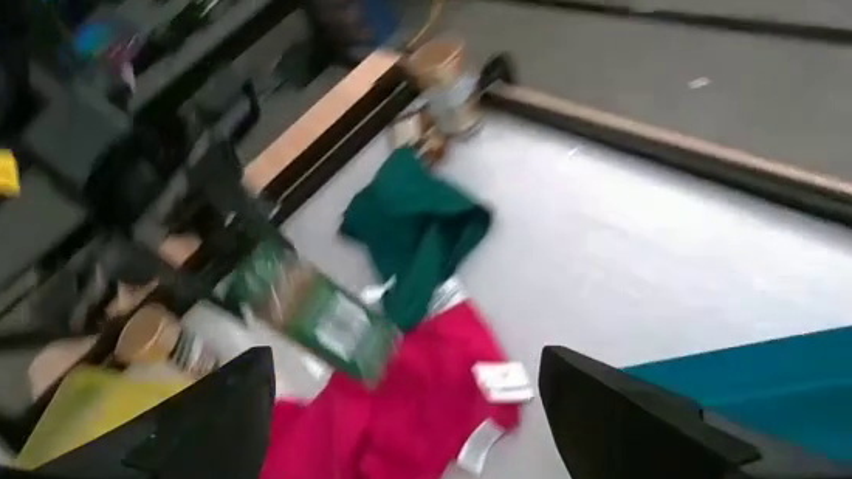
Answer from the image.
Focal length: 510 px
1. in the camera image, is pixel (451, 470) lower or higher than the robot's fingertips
lower
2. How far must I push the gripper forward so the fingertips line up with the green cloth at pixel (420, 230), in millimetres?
429
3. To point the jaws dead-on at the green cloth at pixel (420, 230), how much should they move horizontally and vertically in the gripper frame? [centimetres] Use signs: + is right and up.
4.6, -8.4
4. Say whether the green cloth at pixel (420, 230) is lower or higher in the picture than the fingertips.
higher
